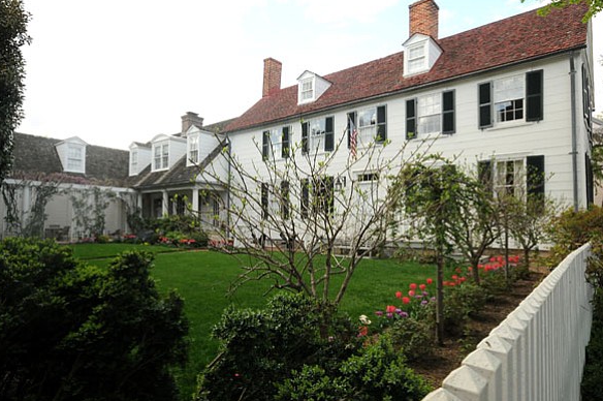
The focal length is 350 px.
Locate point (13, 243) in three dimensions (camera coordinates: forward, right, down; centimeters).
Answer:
(275, -226, 34)

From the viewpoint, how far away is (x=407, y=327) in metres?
3.75

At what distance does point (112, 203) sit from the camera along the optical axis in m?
22.2

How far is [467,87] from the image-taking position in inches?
466

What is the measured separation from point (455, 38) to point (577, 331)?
13849 millimetres

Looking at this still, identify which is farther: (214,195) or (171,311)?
(214,195)

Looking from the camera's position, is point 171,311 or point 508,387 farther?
point 171,311

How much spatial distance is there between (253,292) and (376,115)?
33.5 feet

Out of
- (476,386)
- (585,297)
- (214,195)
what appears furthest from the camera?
(585,297)

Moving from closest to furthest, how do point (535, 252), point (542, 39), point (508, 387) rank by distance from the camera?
point (508, 387), point (535, 252), point (542, 39)

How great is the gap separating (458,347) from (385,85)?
12.3 meters

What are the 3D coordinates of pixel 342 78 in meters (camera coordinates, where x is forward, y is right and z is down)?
(17.15, 2.01, -6.01)

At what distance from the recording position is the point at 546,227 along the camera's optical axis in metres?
6.86

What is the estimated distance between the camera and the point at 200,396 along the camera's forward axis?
6.84ft

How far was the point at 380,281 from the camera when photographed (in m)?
7.20

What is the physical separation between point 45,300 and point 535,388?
7.88 ft

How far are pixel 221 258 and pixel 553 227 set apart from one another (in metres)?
8.62

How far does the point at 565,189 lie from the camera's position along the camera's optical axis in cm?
983

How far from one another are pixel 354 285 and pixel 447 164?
3255mm

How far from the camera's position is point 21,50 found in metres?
9.53

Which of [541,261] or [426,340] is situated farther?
[541,261]

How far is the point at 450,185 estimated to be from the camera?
4121 mm

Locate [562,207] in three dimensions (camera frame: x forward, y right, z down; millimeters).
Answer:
(9164, 6876, 177)
